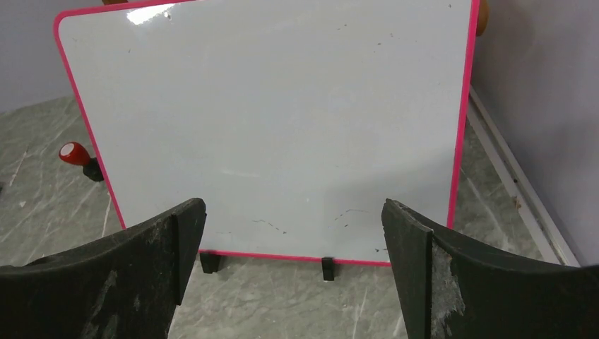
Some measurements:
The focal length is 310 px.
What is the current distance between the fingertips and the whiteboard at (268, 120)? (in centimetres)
Approximately 18.3 cm
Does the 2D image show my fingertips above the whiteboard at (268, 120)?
No
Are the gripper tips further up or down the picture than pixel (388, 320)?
Up
